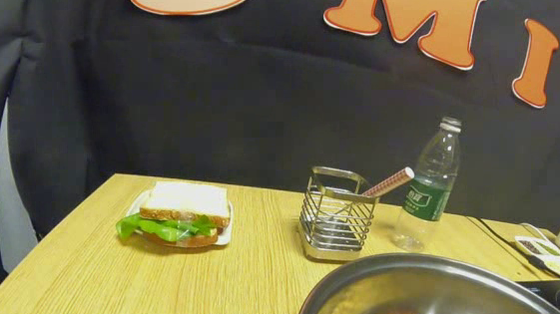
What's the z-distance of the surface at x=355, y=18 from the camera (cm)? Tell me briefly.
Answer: The surface at x=355, y=18 sits 58.4 centimetres from the camera.
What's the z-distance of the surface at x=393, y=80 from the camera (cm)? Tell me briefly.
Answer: The surface at x=393, y=80 sits 63.5 centimetres from the camera.
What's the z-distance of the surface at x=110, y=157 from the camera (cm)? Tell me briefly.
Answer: The surface at x=110, y=157 sits 63.7 centimetres from the camera.
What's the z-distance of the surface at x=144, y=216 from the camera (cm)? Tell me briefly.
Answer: The surface at x=144, y=216 sits 32.2 centimetres from the camera.
